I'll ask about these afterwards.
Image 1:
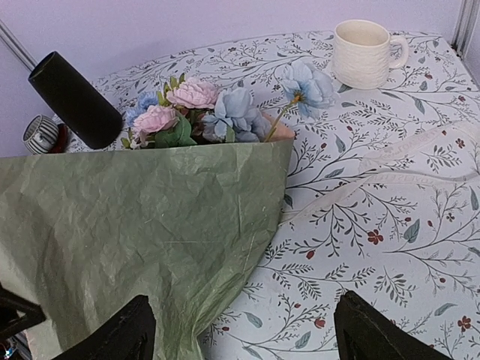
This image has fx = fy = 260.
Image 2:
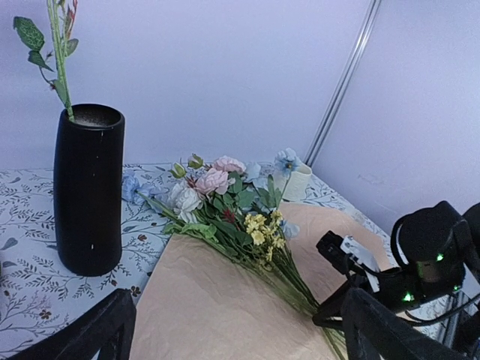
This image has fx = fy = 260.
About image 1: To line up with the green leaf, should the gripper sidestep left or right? right
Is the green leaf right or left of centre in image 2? left
